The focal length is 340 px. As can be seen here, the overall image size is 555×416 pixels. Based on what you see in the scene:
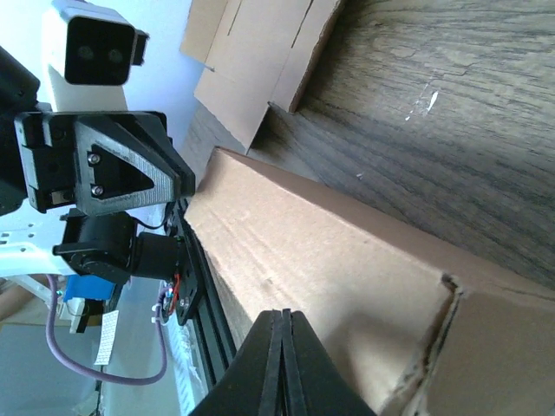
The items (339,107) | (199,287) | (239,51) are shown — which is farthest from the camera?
(239,51)

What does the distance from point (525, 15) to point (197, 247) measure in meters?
0.404

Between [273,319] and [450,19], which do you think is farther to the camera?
[450,19]

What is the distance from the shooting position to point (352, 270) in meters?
0.095

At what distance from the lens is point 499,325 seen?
80 mm

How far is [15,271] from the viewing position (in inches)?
15.95

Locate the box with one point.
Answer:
(329, 260)

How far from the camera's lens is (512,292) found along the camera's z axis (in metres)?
0.092

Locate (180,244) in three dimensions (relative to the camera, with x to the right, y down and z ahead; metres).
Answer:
(-0.134, 0.052, 0.476)

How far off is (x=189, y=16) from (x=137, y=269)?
459mm

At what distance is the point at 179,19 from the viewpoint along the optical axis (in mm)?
616

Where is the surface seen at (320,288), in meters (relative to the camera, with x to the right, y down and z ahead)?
(0.014, 0.025, 0.103)

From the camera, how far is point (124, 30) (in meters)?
0.208

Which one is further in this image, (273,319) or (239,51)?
(239,51)

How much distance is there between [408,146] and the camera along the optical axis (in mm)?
204

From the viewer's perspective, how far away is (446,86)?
0.626 feet

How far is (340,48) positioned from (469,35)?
0.122m

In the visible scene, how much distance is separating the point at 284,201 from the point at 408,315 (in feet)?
0.221
